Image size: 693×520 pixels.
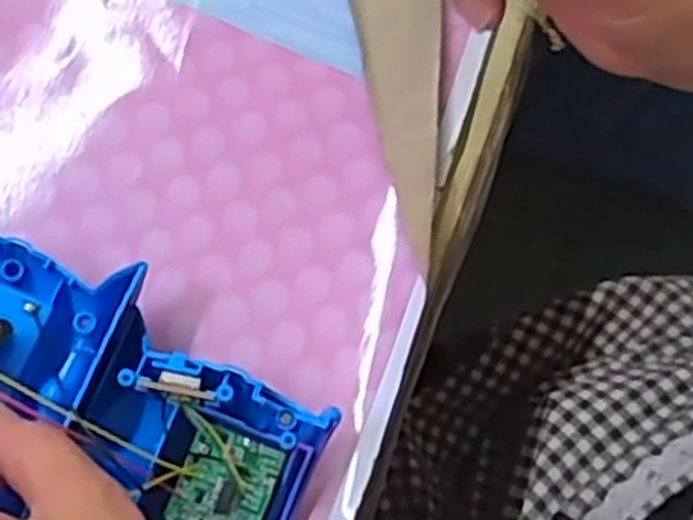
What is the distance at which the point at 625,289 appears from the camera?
0.52 metres

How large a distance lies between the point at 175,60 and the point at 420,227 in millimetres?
116

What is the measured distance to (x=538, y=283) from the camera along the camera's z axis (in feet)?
3.92

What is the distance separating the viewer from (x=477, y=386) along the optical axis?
51.4 centimetres

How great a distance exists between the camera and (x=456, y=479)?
0.51m

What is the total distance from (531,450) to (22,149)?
0.28 meters

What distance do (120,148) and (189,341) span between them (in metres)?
0.08

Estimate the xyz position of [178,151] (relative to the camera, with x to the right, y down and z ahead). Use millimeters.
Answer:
(-65, -42, 348)

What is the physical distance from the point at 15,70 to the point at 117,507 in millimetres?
189

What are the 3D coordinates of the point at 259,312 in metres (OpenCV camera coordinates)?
(-0.033, 0.018, 0.340)

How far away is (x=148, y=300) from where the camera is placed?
0.34 metres

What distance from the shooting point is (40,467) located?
9.92 inches

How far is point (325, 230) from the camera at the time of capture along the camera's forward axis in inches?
13.66

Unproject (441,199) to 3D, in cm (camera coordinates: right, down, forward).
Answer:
(3.6, -2.4, 35.8)

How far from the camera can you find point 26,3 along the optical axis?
0.36 m

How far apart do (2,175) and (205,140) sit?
77mm

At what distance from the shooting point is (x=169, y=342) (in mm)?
336
